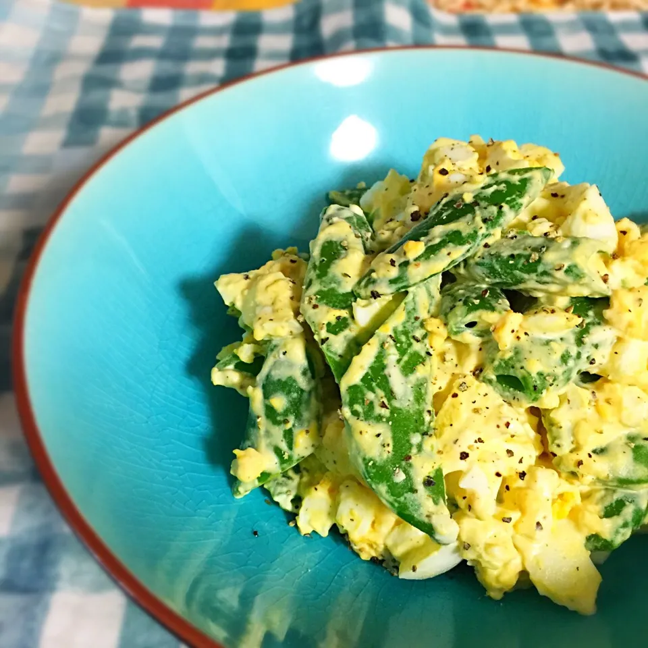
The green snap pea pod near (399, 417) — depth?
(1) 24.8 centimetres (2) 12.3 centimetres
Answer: 1
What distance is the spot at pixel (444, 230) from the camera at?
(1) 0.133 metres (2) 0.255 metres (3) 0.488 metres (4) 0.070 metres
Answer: 2
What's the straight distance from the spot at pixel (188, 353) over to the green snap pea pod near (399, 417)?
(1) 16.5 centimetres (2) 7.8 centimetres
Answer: 2
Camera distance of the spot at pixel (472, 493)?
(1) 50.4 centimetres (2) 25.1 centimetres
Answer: 2
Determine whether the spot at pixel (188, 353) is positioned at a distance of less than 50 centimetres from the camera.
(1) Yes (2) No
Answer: 1
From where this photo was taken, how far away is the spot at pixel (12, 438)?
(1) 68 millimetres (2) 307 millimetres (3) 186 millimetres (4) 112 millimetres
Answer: 2
